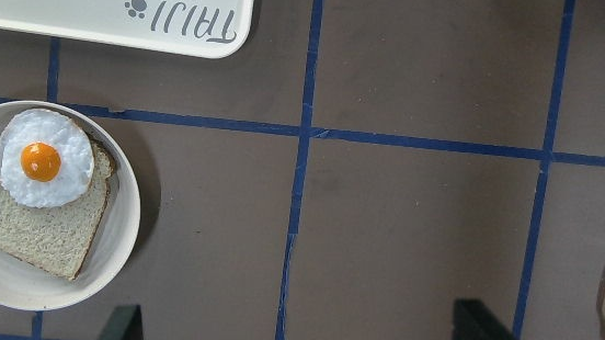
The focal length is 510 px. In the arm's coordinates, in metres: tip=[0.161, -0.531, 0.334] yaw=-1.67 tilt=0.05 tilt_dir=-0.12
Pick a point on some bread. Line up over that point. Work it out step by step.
Bread: at (48, 238)
Spot straight below the gripper: (270, 174)
Gap right in the image ≈ -0.211 m
Gap up in the image ≈ -0.054 m
Image right, in the arm's axes = (cos(yaw), sin(yaw)) = (cos(-1.67), sin(-1.67)) = (-0.099, -0.995)
Image up, in the arm's axes = (-sin(yaw), cos(yaw)) = (0.995, -0.099)
Move = gap right × image right + gap up × image up = -0.211 × (-0.099, -0.995) + (-0.054) × (0.995, -0.099) = (-0.033, 0.215) m
Target = tip + move = (0.161, -0.531) + (-0.033, 0.215) = (0.128, -0.316) m
Length of the move = √((-0.033)² + 0.215²) = 0.218 m
Lined up to begin with (within 0.02 m)? 0.218 ≥ 0.02, so no
